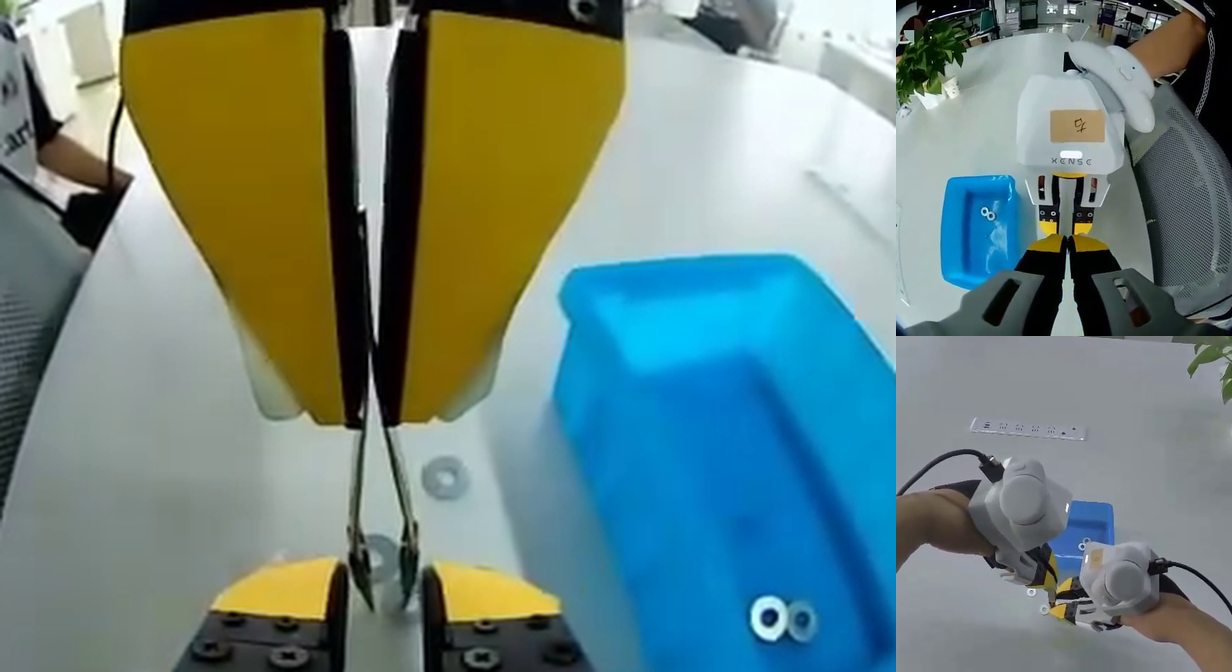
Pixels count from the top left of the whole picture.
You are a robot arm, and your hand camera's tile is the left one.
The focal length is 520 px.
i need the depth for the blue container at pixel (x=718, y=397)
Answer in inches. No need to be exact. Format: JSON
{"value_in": 8}

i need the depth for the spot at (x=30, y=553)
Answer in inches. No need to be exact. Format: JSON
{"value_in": 5}

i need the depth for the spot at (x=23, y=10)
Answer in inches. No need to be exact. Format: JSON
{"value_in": 86}

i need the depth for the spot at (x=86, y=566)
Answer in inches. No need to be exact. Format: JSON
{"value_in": 5}

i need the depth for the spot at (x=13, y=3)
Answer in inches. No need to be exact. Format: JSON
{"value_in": 83}

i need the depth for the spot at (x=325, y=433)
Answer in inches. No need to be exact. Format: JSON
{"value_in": 7}

